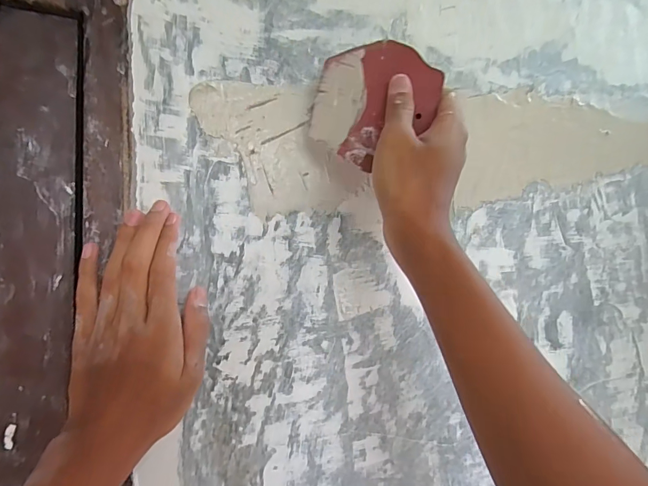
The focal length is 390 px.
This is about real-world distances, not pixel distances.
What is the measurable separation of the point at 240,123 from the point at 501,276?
0.989 feet

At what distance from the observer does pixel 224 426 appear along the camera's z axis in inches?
12.31

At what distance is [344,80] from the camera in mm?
311

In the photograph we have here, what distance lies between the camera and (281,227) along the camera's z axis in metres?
0.330

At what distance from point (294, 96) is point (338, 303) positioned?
0.598ft

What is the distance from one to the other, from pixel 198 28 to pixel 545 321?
0.444m

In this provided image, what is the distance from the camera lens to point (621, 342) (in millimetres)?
473

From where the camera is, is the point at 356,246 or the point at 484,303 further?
the point at 356,246

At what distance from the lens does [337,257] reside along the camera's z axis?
1.148 feet

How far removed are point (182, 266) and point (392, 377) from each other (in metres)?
0.214

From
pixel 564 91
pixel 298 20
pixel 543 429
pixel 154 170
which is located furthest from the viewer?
pixel 564 91

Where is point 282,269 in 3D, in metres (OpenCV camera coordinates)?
(-0.035, 0.023, 0.330)

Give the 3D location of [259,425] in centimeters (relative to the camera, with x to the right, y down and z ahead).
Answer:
(-5.3, 14.9, 32.2)

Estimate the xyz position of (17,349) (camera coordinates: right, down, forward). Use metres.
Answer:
(-0.227, 0.078, 0.292)

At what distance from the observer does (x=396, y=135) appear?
0.264m

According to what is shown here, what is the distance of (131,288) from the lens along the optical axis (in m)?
0.264

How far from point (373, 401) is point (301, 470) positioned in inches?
3.32

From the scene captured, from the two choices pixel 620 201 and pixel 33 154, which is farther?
pixel 620 201

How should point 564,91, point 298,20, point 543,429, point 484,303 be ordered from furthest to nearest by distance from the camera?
1. point 564,91
2. point 298,20
3. point 484,303
4. point 543,429

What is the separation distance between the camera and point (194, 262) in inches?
12.01

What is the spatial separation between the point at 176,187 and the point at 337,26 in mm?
199

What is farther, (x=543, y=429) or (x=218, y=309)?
(x=218, y=309)

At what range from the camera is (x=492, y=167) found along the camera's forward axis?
409mm
